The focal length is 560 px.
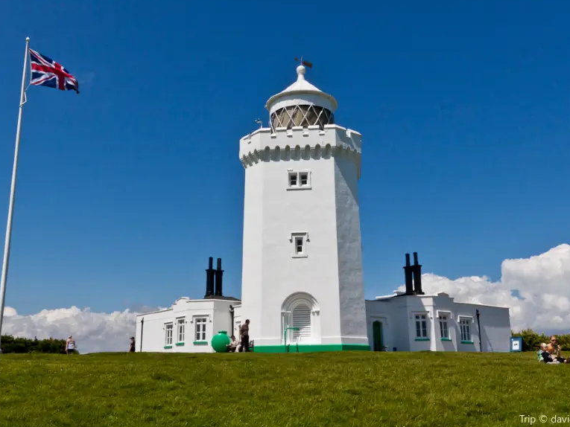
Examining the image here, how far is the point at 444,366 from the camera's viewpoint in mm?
20240

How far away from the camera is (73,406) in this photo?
1448 cm

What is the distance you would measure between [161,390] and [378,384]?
6.48m

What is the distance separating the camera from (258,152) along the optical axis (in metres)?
33.1

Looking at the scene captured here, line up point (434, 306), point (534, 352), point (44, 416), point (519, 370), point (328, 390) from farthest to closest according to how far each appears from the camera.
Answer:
point (434, 306) > point (534, 352) > point (519, 370) > point (328, 390) > point (44, 416)

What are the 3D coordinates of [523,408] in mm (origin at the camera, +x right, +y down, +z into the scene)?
(6303, 5168, 14622)

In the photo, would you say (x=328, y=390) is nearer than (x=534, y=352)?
Yes

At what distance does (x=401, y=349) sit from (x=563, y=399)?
22.2 m

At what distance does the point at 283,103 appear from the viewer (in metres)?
34.6

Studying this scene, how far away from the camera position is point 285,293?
1219 inches

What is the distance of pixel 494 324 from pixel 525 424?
31656 millimetres

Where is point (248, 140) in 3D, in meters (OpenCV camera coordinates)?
(-2.23, -4.49, 34.10)

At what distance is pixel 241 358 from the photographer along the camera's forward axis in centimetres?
2271

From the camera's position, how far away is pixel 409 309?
37746 mm

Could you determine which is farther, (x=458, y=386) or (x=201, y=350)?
(x=201, y=350)

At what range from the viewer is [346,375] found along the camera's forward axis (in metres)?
18.4

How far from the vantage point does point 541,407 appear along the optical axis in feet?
48.2

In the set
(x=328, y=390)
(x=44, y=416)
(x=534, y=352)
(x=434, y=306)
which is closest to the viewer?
(x=44, y=416)

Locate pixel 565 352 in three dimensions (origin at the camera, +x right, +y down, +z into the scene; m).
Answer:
(16.32, 8.11, 32.08)

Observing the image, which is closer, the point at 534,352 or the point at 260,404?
the point at 260,404

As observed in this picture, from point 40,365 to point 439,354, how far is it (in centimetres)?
1698

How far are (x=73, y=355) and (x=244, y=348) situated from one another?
28.7 ft

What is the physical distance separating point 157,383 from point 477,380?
393 inches
